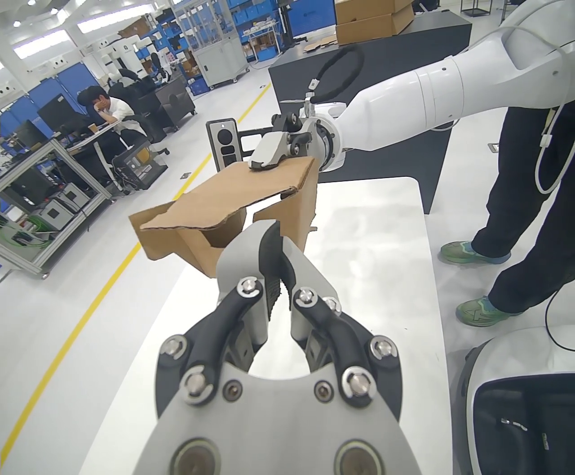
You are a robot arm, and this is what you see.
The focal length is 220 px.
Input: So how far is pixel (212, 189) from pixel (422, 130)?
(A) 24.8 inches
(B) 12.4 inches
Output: B
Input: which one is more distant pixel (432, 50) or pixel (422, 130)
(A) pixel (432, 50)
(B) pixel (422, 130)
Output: A
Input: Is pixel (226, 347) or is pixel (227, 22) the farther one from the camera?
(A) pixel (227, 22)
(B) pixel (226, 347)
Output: A
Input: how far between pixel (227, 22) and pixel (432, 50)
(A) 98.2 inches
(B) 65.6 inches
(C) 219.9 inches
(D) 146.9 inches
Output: C
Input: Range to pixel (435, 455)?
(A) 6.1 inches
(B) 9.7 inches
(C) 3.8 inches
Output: B
